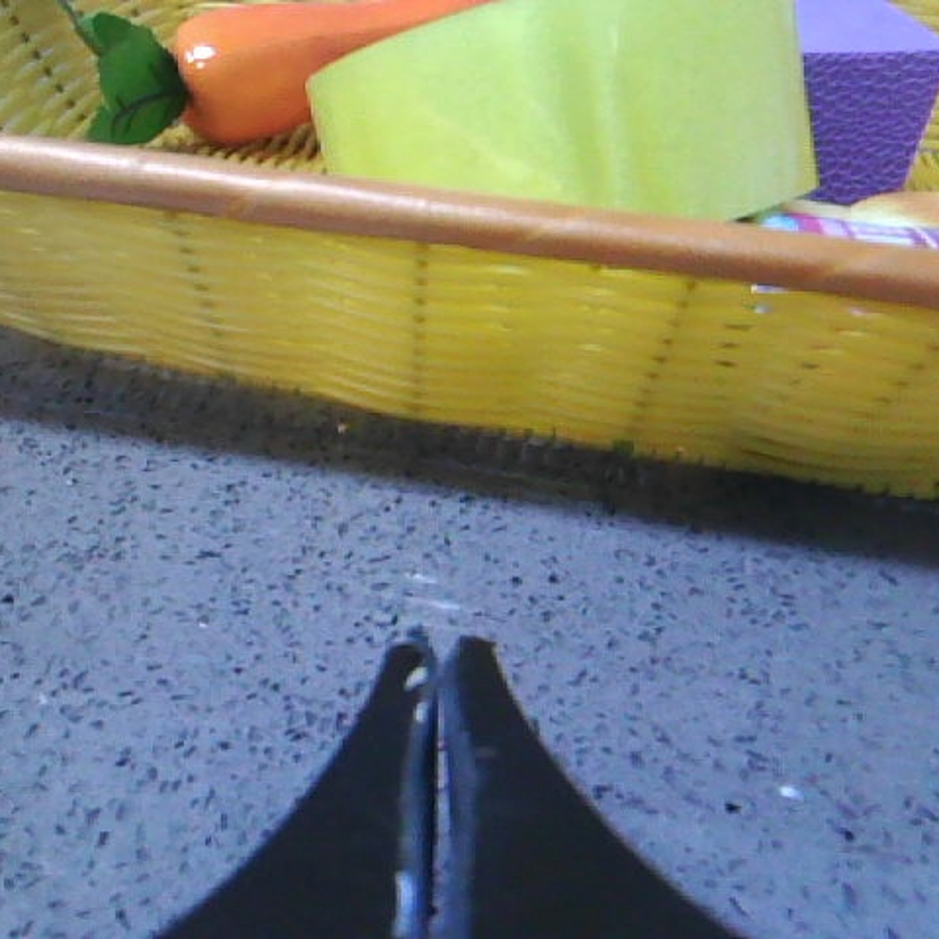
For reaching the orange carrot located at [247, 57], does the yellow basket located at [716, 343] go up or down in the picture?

up

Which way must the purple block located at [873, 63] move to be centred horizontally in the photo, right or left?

left

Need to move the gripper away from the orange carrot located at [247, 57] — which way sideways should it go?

right

